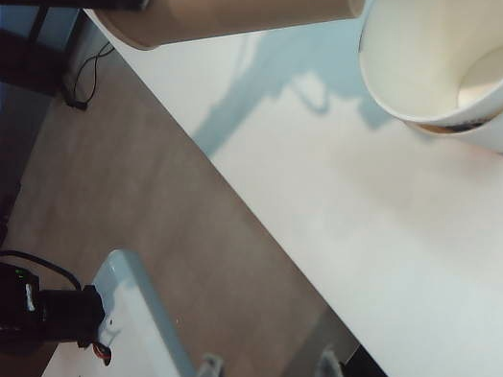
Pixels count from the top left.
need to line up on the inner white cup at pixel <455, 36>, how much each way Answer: That's 0.073 metres right and 0.035 metres up.
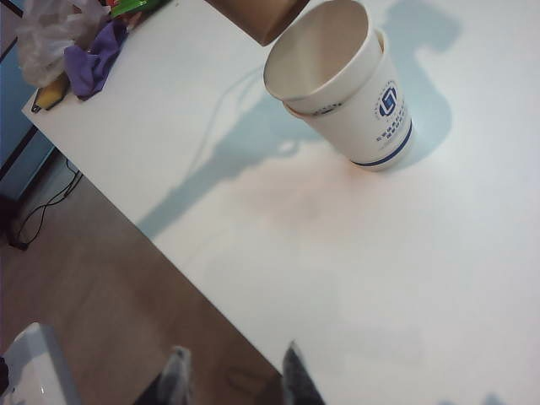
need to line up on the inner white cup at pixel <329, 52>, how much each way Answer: That's 0.041 metres right and 0.032 metres up.
